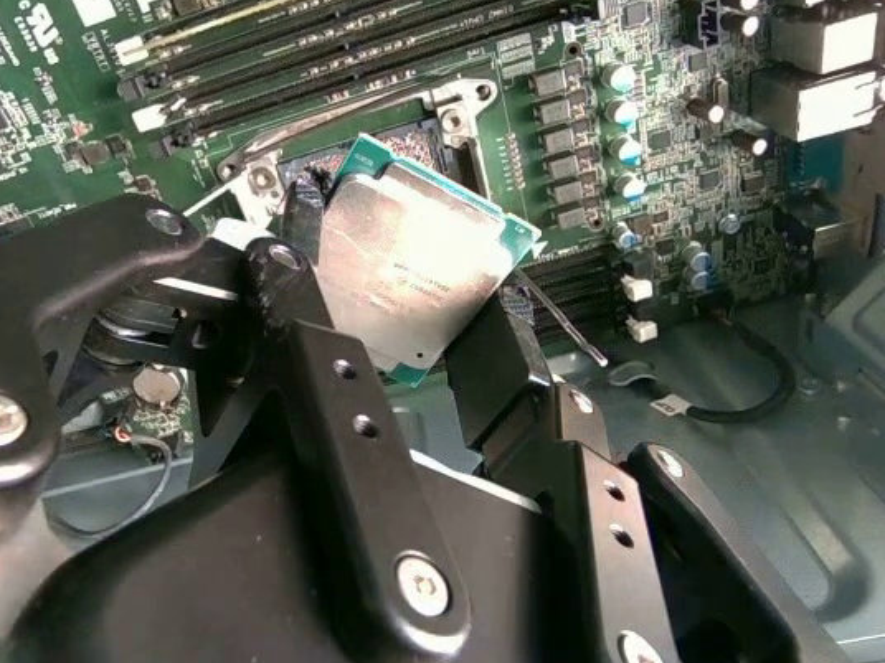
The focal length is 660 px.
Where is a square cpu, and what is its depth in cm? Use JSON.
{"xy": [415, 266], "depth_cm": 14.3}
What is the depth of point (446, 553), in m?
0.07
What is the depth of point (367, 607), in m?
0.06
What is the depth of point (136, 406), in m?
0.29
